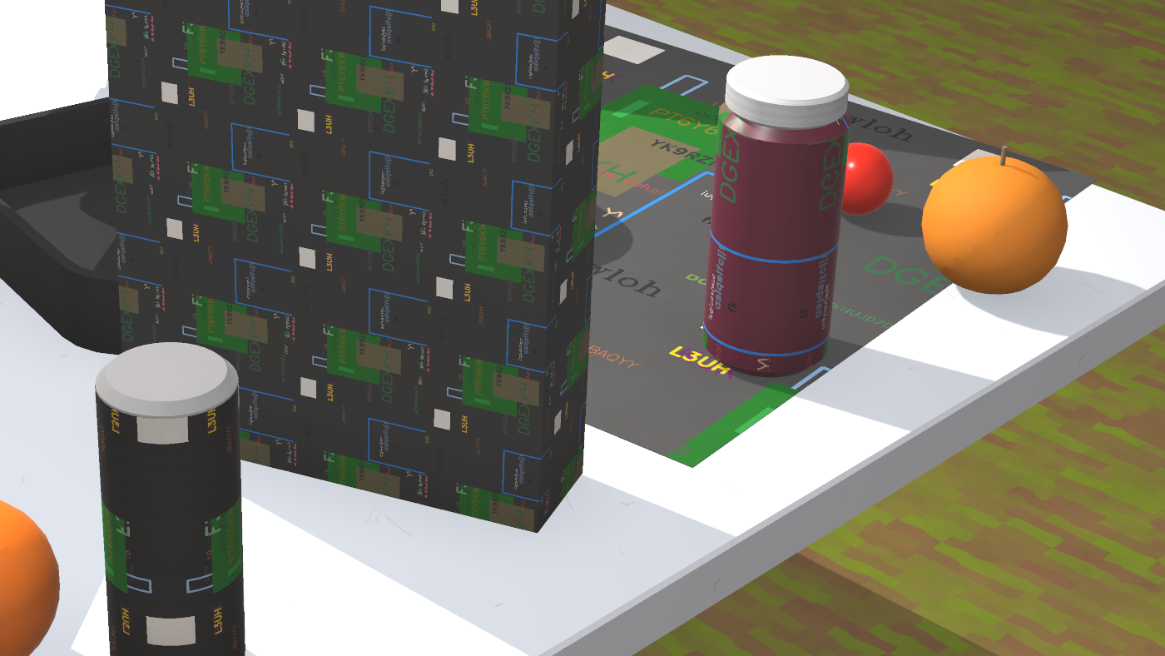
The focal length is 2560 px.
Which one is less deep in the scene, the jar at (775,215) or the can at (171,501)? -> The can is nearer the lens.
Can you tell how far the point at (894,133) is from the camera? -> 150.9 centimetres.
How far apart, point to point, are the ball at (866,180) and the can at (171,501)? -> I get 54.8 centimetres.
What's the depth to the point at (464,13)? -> Around 101.4 centimetres.
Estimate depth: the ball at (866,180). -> That's 138.3 centimetres.
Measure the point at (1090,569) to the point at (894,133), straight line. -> roughly 83.1 centimetres
